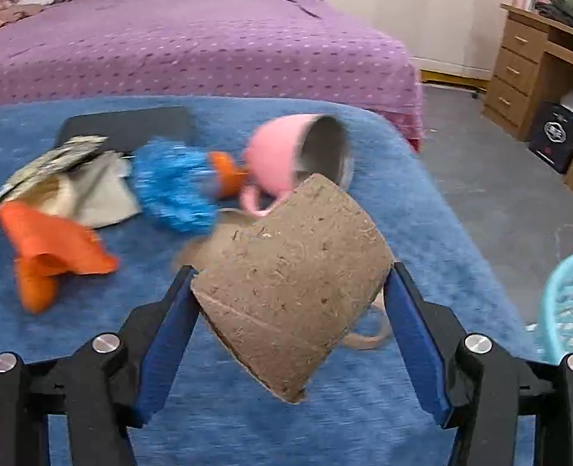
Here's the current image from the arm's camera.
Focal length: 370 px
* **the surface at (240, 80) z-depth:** 0.931m
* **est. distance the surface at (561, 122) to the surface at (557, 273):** 1.820m
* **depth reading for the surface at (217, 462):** 0.156m
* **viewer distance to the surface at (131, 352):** 0.075m
